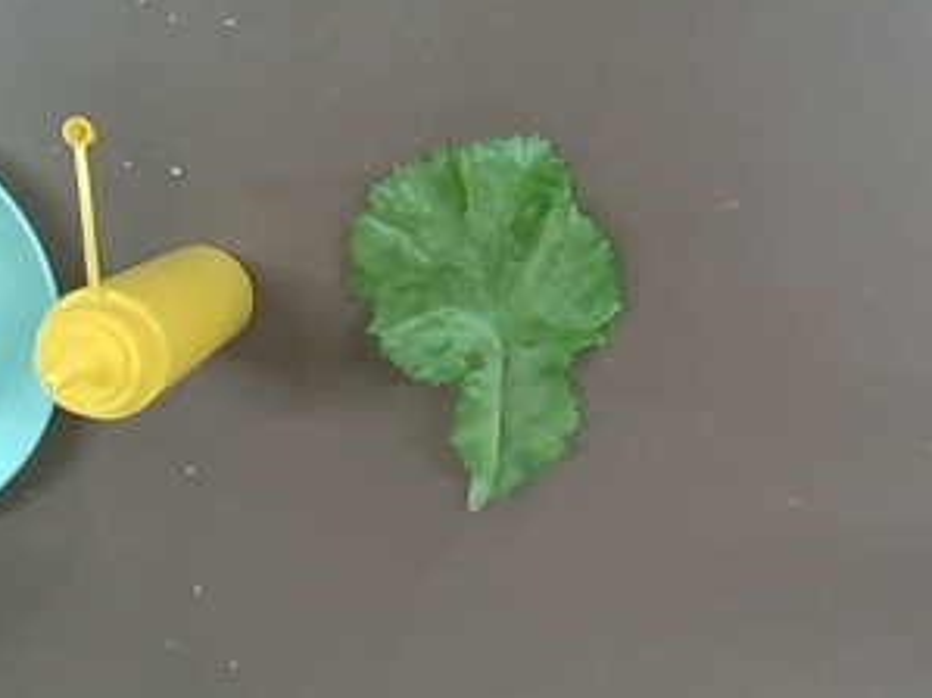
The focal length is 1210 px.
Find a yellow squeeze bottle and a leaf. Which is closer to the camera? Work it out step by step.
Yellow squeeze bottle: pixel (148, 322), depth ≈ 42.7 cm
Leaf: pixel (478, 266), depth ≈ 54.3 cm
Compare the depths: 42.7 < 54.3
Closer: yellow squeeze bottle
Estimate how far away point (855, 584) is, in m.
0.58
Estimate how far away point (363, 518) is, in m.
0.58
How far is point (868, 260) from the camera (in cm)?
54.7
